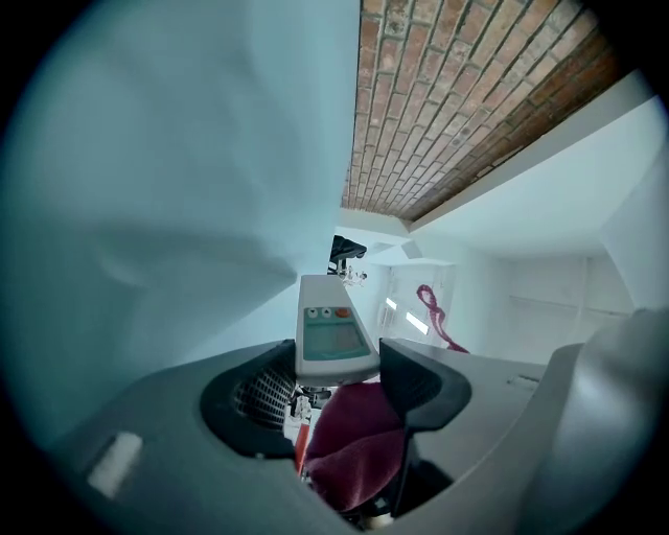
Input: What's the spatial distance between the surface at [415, 157] and the surface at [370, 211]?
[1] 0.850 meters
[2] 0.476 meters
Output: [1]
Input: Could you figure out which of the surface at [431, 152] and the surface at [406, 121] is farther away?
[1] the surface at [406, 121]
[2] the surface at [431, 152]
Output: [2]
Input: Checking: how far is the surface at [370, 211] from my camera right now?
[1] 0.317 meters
[2] 0.687 meters
[3] 0.146 meters
[4] 1.490 meters
Output: [4]
Input: depth from camera for the surface at [462, 250]
[1] 1.531 meters
[2] 0.816 meters
[3] 0.435 meters
Output: [1]
Input: How far does the camera sit from the surface at [461, 217]?
[1] 0.518 meters
[2] 0.867 meters
[3] 0.309 meters
[4] 1.451 meters
Output: [2]
Input: Say how far the surface at [462, 250] is from the surface at [461, 217].
[1] 0.913 meters
[2] 5.216 meters
[3] 1.632 meters
[4] 2.918 meters
Output: [1]
Input: From where this photo was taken, how far away is the surface at [274, 121]?
[1] 0.049 meters
[2] 0.094 meters
[3] 0.026 meters
[4] 0.014 meters
Output: [2]
